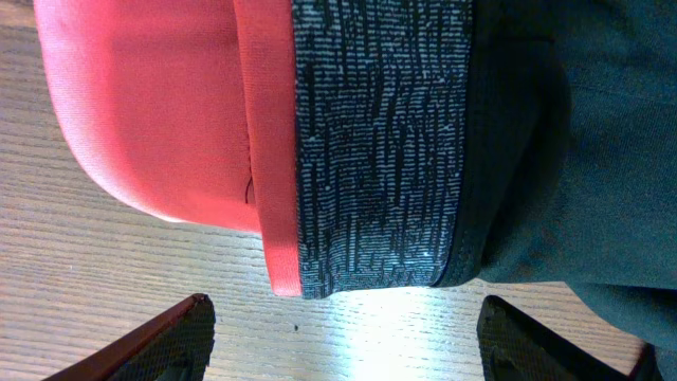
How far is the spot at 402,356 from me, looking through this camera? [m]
0.172 metres
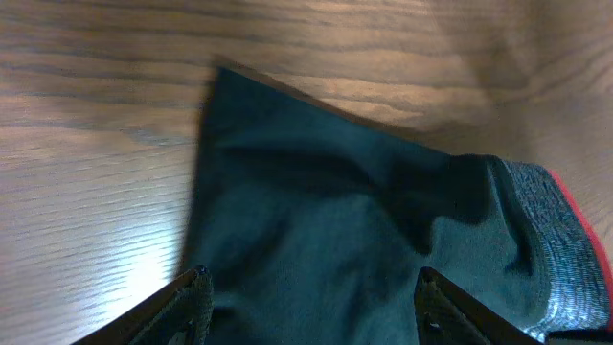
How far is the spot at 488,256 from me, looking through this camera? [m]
0.189 metres
